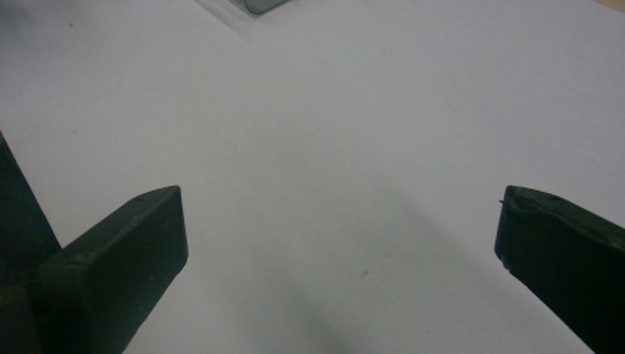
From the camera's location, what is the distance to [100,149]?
0.723ft

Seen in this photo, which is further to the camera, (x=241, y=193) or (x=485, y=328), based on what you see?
(x=241, y=193)

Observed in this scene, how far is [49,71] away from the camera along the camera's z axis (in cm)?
26.0

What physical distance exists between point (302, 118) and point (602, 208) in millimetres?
204

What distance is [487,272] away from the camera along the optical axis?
0.180 meters

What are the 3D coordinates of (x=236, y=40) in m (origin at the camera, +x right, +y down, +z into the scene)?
(-0.067, -0.121, 0.284)

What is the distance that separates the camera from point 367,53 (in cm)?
27.8

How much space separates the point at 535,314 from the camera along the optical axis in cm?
16.8

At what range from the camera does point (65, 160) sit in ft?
0.706

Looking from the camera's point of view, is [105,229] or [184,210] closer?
[105,229]

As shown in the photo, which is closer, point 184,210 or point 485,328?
point 485,328

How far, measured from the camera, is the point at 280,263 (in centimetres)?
18.1

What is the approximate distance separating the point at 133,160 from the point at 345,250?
15.3 centimetres

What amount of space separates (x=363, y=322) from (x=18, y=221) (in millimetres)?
216

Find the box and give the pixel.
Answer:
(266,5)

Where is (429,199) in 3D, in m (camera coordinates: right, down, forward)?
(0.075, 0.015, 0.203)

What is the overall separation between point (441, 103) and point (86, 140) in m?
0.262

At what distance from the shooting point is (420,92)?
0.830ft
